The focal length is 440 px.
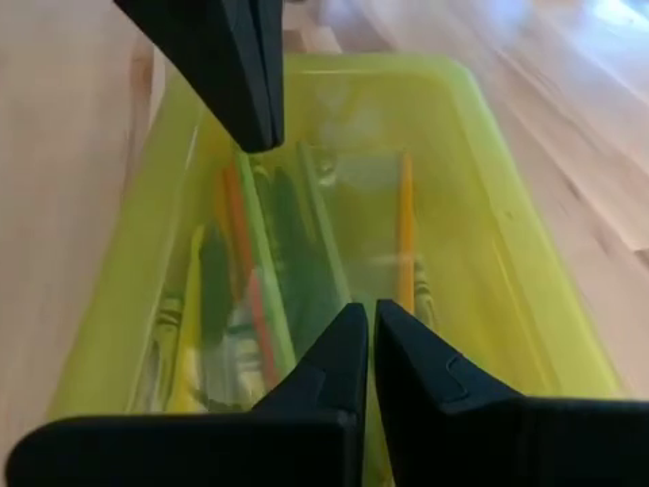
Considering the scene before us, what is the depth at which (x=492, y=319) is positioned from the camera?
161 mm

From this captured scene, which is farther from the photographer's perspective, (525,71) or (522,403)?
(525,71)

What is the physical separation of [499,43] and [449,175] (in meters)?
0.155

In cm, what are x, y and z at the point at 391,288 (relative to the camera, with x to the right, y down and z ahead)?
(2.6, 1.7, 16.8)

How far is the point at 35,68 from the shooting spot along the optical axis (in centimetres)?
26.5

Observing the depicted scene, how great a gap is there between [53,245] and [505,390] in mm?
184

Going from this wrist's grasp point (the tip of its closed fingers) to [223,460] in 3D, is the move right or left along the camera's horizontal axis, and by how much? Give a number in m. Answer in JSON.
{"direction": "left", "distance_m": 0.019}

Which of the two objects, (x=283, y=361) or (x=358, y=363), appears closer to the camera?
(x=358, y=363)

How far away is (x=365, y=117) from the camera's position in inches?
8.32

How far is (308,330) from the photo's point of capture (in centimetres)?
15.3

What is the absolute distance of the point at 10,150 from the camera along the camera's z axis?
21.8 centimetres

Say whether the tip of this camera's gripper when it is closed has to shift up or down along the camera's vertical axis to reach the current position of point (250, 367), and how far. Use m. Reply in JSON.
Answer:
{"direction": "down", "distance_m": 0.021}

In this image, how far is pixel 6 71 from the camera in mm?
262

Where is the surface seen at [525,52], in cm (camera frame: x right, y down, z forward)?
(13.5, -12.9, 29.3)

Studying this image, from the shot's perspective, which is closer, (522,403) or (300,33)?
(522,403)

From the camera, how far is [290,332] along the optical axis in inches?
6.01

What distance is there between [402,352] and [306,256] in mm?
101

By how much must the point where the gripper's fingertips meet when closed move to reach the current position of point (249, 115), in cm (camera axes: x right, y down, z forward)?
(-3.5, -6.2, 3.7)

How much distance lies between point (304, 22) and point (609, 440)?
1.075 ft

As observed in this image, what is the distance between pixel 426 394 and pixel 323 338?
26 mm

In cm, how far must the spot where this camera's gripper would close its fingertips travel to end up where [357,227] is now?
8.1

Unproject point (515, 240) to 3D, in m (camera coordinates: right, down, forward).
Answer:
(0.077, -0.001, 0.175)

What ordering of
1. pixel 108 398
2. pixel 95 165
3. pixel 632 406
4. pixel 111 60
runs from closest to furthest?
pixel 632 406 < pixel 108 398 < pixel 95 165 < pixel 111 60

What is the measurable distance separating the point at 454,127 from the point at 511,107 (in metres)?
0.068

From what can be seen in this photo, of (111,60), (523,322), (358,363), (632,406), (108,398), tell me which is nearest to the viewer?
(632,406)

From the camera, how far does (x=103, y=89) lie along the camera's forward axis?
0.253m

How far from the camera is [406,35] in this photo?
302 mm
